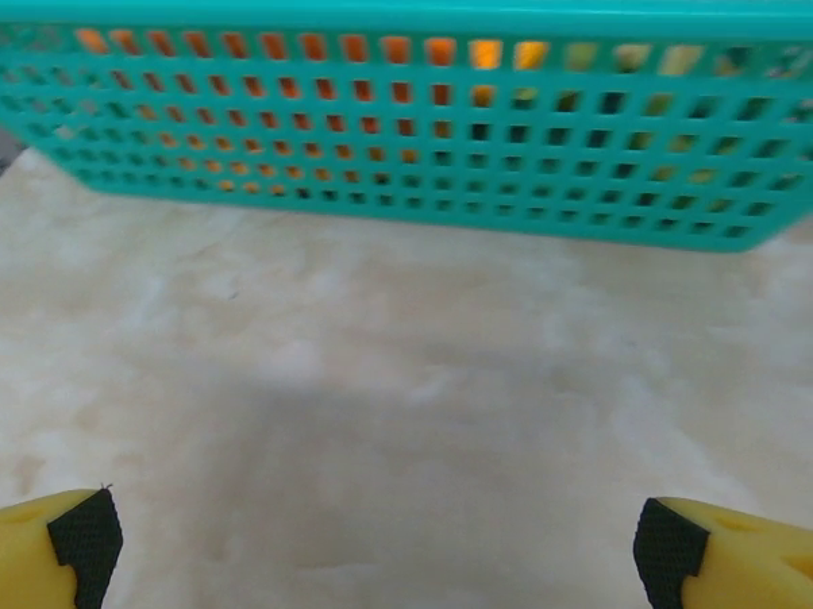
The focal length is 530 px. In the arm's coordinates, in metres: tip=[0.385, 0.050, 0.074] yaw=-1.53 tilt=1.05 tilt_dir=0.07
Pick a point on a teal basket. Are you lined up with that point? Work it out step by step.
Teal basket: pixel (643, 120)
Going straight down, the gripper lands at: (387, 579)
Error right in the image ≈ 0.069 m
Error up in the image ≈ 0.095 m
Image right, in the arm's axes = (cos(yaw), sin(yaw)) = (cos(-1.53), sin(-1.53)) = (0.041, -0.999)
Image up, in the arm's axes = (-sin(yaw), cos(yaw)) = (0.999, 0.041)
Move = error right · image right + error up · image up = 0.069 · (0.041, -0.999) + 0.095 · (0.999, 0.041) = (0.098, -0.065) m
Target = tip + move = (0.385, 0.050) + (0.098, -0.065) = (0.483, -0.015) m
Length of the move = √(0.098² + (-0.065)²) = 0.118 m
Lined up (within 0.02 m)? 0.118 ≥ 0.02, so no
